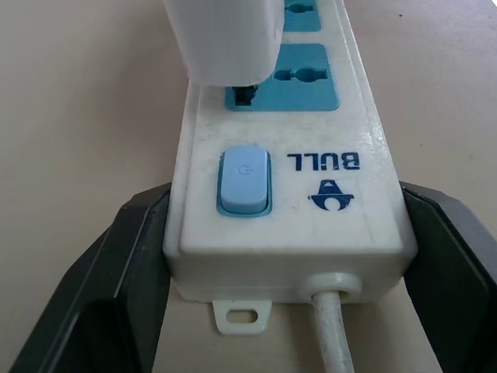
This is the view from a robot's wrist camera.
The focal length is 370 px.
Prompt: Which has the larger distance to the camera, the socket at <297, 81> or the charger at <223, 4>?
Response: The socket.

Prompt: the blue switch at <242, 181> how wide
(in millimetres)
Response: About 12 millimetres.

